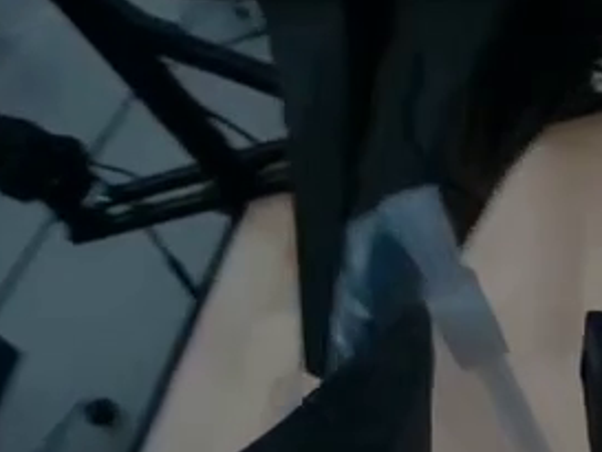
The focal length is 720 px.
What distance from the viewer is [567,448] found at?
409mm

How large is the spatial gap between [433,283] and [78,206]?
863 millimetres

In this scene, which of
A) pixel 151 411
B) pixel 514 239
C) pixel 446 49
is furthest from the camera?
pixel 151 411

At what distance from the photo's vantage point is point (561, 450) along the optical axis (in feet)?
1.347

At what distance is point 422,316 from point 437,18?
43mm

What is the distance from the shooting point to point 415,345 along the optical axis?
0.290 feet

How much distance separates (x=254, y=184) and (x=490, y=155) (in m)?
0.683

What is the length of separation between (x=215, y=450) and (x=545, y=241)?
305 millimetres

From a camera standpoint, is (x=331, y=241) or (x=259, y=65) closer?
(x=331, y=241)

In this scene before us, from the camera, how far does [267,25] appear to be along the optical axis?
117mm

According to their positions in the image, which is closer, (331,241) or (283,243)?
(331,241)

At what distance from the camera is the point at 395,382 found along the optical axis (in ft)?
0.258

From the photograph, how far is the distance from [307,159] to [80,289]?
237.5 cm

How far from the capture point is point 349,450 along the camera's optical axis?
0.065m

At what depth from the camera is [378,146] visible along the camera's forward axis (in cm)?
10.6

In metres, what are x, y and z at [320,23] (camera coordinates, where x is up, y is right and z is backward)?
(0.031, 0.003, -0.112)

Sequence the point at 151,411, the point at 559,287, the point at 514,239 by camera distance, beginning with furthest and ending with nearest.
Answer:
the point at 151,411
the point at 514,239
the point at 559,287

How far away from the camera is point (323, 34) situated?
0.111 meters

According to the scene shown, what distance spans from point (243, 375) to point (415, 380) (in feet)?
1.814

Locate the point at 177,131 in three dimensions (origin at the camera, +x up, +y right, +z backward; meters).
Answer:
(0.096, -0.120, -0.756)

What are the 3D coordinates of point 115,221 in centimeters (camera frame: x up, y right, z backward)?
(0.6, -21.9, -92.6)

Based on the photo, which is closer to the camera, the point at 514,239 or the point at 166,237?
the point at 514,239

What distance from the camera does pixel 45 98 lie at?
152.31 inches
